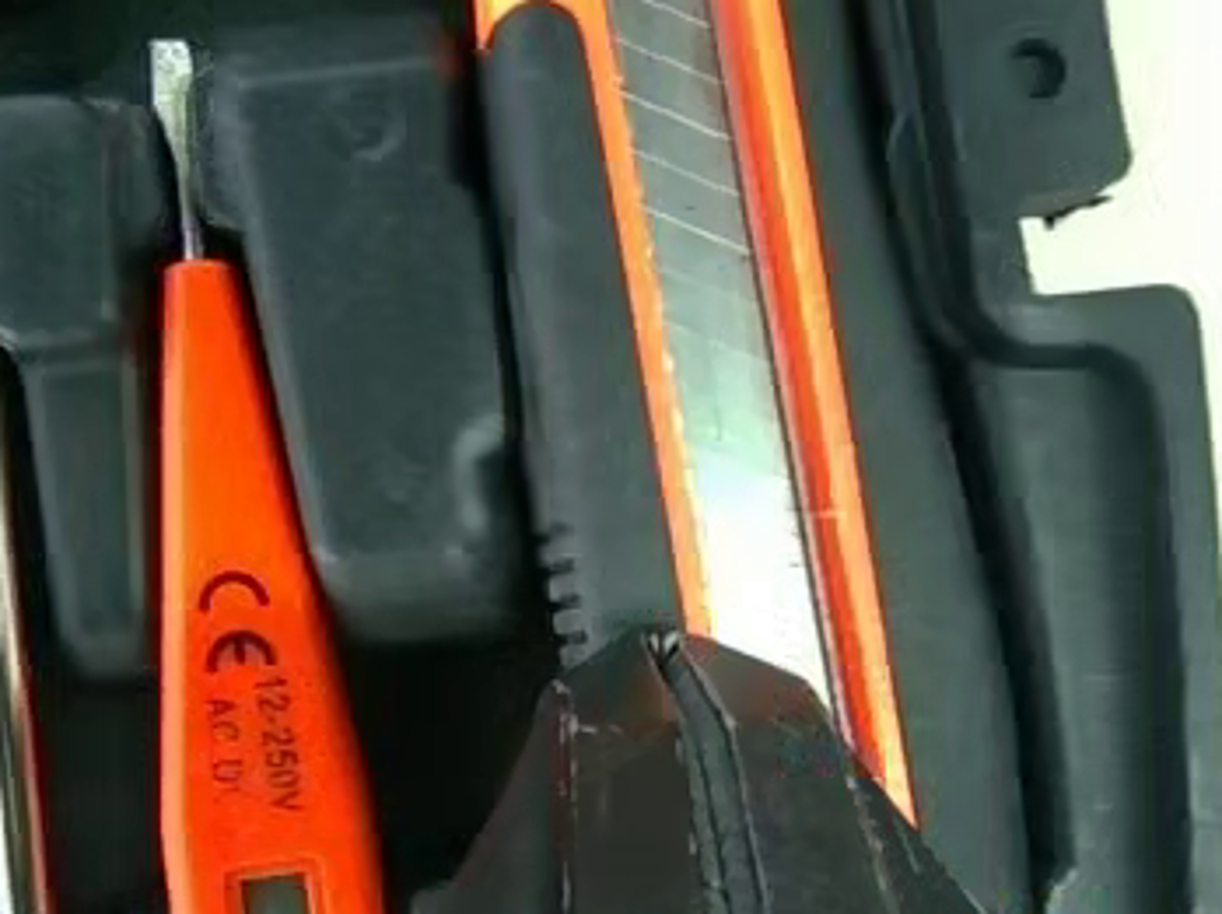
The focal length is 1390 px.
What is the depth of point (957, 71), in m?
0.107
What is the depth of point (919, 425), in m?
0.111
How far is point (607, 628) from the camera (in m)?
0.106
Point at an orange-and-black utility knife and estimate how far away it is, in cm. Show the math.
Location: (264, 800)
Edge pixels: (161, 729), (346, 706)
Size in the image = sqrt((346 - 161)^2 + (729 - 706)^2) = 186 px
Physical size ≈ 1.5 cm
Distance from the camera = focal length * physical size / size in the image = 1390 * 1.5 / 186 = 11.2 cm
